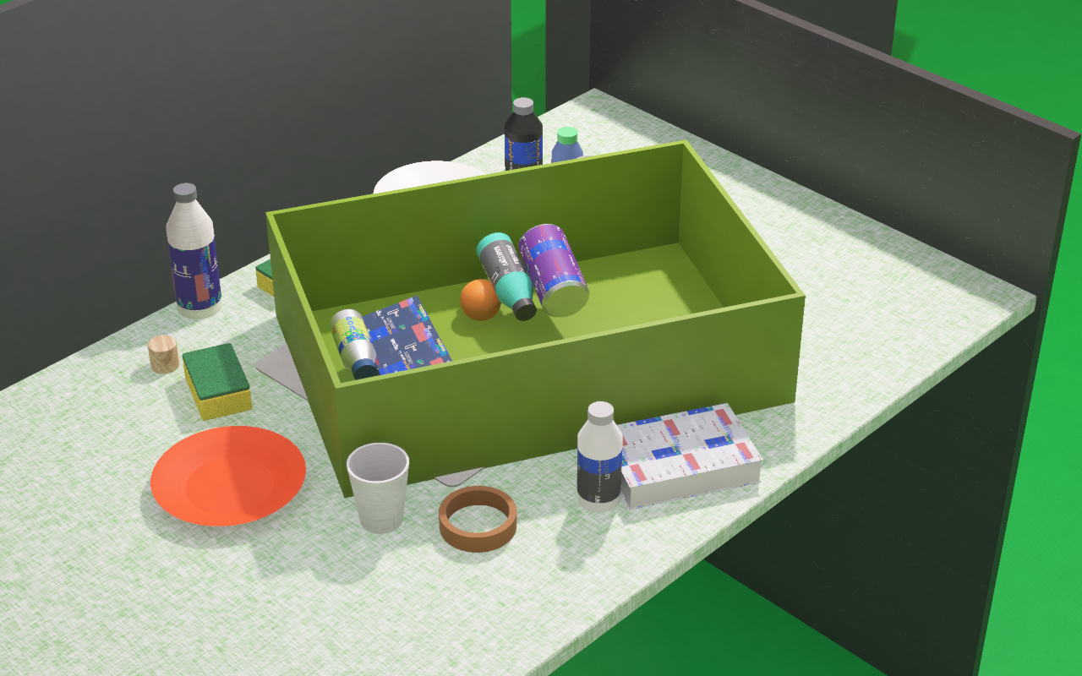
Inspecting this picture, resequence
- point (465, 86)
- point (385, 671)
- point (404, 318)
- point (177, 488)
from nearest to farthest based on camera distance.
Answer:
point (385, 671) < point (177, 488) < point (404, 318) < point (465, 86)

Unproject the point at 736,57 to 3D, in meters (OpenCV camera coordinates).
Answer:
(0.295, -0.424, 2.918)

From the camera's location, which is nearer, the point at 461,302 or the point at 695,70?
the point at 461,302

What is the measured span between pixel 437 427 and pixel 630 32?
970 millimetres

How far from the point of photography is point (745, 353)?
243.3cm

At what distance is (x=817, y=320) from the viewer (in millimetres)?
2656

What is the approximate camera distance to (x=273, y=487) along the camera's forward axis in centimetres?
237.0

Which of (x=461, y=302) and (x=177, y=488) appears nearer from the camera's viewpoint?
(x=177, y=488)

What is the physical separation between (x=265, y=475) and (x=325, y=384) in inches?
5.87

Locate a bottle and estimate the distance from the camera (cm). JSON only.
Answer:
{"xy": [507, 275], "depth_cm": 258.8}

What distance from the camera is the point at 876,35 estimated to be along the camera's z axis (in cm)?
454.5

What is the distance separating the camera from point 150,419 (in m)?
2.483

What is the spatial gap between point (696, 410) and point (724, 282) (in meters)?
0.279

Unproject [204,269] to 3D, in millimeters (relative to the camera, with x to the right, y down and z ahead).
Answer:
(-455, -93, 2617)

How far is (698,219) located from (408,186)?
1.565ft

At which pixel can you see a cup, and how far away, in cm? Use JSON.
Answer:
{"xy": [379, 485], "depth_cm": 224.8}

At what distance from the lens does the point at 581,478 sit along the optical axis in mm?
2319

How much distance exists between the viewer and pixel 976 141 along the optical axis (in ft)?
8.727

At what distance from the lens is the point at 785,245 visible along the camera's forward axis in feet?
9.204
